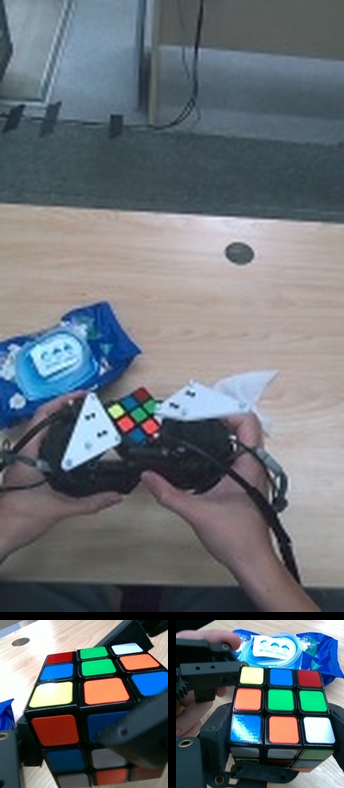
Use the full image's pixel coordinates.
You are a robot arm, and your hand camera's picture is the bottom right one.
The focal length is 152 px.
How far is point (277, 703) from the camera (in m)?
0.079
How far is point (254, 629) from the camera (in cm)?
38.2
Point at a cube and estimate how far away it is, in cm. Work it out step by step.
Location: (281, 700)
Endpoints: (231, 716), (332, 722)
Size in pixels = √((332 − 231)² + (722 − 716)²) = 101 px
Physical size ≈ 5.1 cm
Distance from the camera = focal length × physical size ÷ size in pixels = 152 × 5.1 ÷ 101 = 7.7 cm
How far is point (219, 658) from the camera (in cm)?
12.0
